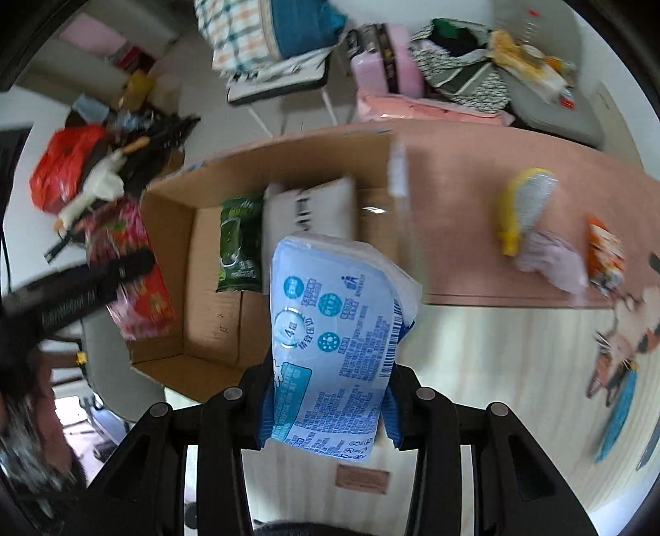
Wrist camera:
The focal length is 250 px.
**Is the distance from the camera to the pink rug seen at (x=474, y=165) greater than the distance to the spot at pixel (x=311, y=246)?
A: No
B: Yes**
B: Yes

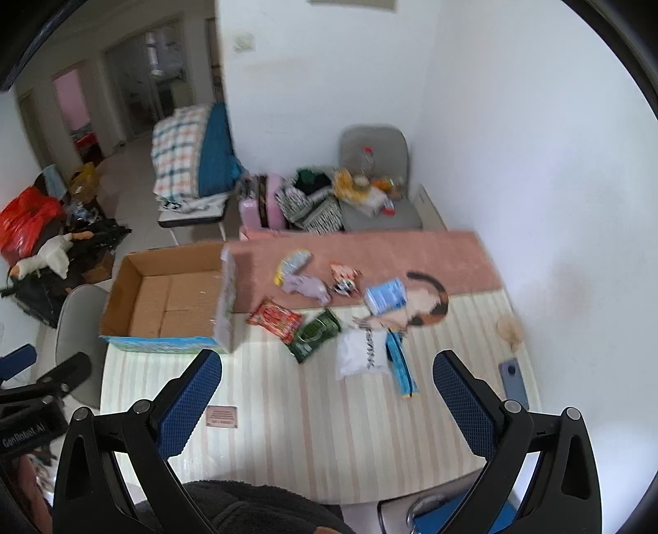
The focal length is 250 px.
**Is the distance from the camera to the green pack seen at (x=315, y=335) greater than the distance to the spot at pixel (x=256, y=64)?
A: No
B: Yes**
A: No

